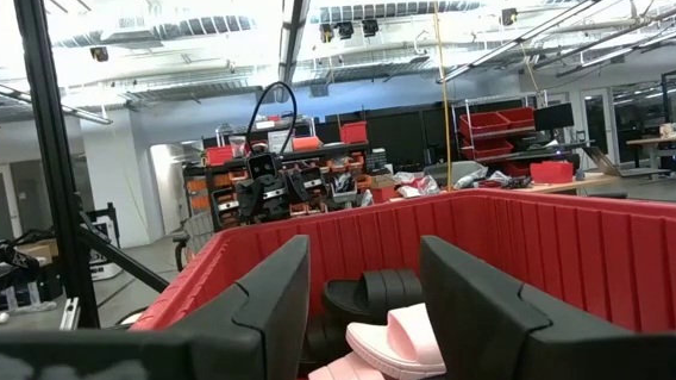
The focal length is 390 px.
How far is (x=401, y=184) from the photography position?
292.2 cm

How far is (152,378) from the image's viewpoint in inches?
1.40

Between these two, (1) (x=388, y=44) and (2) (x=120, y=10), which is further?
(1) (x=388, y=44)

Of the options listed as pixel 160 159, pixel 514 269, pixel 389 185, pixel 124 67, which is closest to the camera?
pixel 514 269

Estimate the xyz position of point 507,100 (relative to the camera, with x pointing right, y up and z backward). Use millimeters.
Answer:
(2331, 1230, -5376)

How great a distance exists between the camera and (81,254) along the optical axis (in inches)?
27.26

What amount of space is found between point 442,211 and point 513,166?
174.46 inches

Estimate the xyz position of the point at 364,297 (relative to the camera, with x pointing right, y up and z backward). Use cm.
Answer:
(3.5, -14.4, -52.3)

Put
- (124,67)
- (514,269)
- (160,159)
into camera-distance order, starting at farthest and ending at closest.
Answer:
1. (160,159)
2. (124,67)
3. (514,269)

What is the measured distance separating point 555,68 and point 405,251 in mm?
6166

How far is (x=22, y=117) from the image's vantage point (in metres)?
4.586

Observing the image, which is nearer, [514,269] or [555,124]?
[514,269]

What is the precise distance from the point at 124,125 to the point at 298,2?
3521mm

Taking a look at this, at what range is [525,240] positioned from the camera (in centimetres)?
54.0

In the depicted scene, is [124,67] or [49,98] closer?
[49,98]

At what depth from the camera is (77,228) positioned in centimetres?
68.6

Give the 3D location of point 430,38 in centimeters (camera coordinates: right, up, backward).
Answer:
(114.8, 188.8, -484.1)

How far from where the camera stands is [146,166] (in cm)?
518.8

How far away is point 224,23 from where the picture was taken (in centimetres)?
364.8

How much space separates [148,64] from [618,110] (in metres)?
6.352

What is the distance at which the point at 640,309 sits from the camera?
1.226ft

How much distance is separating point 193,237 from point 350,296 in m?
2.546

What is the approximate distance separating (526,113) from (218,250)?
207.66 inches
